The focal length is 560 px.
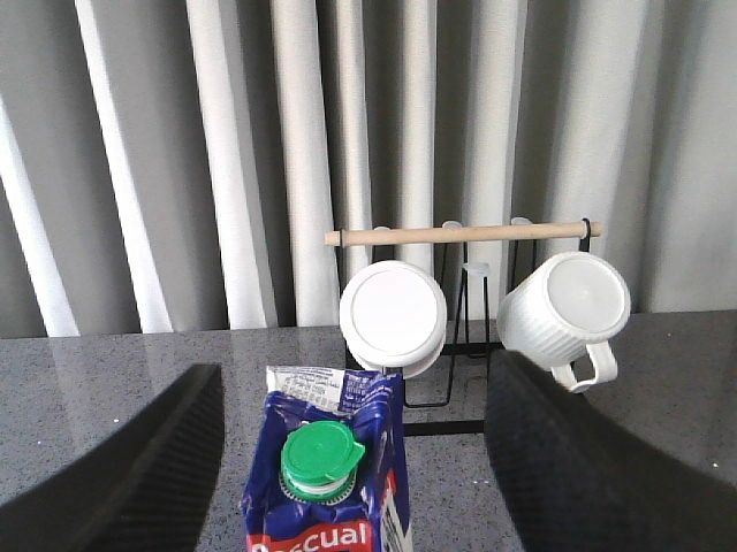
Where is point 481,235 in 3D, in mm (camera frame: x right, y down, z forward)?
(100, -14, 501)

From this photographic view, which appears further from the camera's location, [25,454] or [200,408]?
[25,454]

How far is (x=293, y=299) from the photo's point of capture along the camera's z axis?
0.702 meters

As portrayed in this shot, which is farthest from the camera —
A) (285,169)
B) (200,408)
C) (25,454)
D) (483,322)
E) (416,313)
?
(483,322)

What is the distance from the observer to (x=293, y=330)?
0.687 metres

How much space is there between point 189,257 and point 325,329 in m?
0.182

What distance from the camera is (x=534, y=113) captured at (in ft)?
2.027

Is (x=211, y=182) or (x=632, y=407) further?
(x=211, y=182)

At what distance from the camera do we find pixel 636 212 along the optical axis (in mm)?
670

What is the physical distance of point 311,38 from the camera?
53.8 cm

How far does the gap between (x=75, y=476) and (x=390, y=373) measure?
38.6 cm

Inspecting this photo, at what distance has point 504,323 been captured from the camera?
500mm

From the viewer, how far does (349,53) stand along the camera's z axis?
0.542m

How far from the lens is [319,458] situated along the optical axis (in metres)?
0.225

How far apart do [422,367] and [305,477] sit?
10.24 inches

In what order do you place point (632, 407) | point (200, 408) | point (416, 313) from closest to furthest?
point (200, 408) → point (416, 313) → point (632, 407)

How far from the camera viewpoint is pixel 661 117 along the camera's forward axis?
64.2cm

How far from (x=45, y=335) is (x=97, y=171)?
0.787 feet

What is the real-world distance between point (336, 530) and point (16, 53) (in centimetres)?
56.4

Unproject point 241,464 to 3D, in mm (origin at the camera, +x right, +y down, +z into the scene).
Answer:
(-110, 183, 487)

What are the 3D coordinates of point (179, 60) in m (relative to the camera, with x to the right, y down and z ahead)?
(-0.196, -0.196, 0.586)
